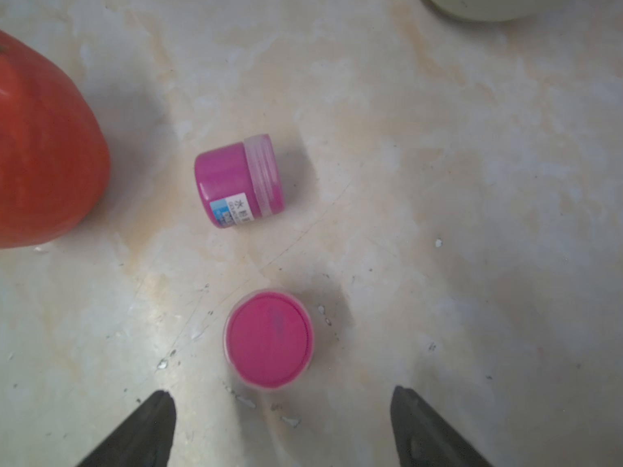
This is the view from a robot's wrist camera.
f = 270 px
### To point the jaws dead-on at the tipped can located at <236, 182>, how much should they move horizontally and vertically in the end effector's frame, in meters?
0.021 metres left, 0.056 metres up

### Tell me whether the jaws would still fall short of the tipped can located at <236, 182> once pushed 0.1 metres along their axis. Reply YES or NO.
NO

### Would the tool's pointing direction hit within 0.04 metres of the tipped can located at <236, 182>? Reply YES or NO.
NO

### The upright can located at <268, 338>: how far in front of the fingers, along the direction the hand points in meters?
0.009 metres

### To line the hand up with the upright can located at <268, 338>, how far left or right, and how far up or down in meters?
0.006 metres left, 0.015 metres up

